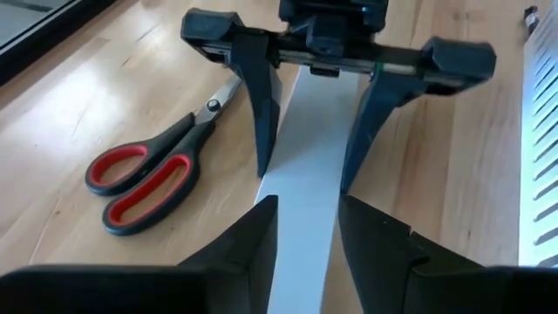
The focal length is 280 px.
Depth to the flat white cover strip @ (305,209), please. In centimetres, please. 17.8 cm
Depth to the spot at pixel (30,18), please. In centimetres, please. 31.0 cm
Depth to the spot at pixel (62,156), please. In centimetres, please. 22.0 cm
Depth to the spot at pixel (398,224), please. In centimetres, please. 7.8 cm
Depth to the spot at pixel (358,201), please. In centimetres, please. 9.8 cm
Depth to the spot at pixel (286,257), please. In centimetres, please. 16.1 cm
